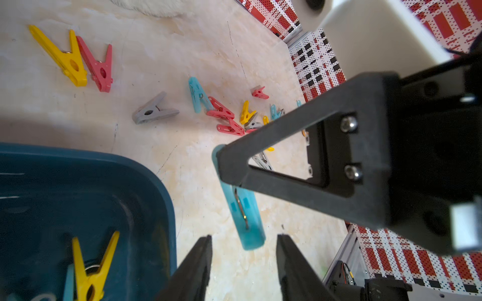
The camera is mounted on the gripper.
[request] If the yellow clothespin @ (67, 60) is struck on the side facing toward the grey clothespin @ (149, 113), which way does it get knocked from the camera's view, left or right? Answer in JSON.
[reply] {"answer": "left"}
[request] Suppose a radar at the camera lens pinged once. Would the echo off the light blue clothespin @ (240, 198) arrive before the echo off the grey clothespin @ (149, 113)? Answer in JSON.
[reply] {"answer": "yes"}
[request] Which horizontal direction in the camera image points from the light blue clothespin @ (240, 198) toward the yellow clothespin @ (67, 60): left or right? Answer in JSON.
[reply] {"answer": "left"}
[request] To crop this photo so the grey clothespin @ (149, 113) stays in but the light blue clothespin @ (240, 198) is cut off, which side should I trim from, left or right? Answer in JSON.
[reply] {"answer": "right"}
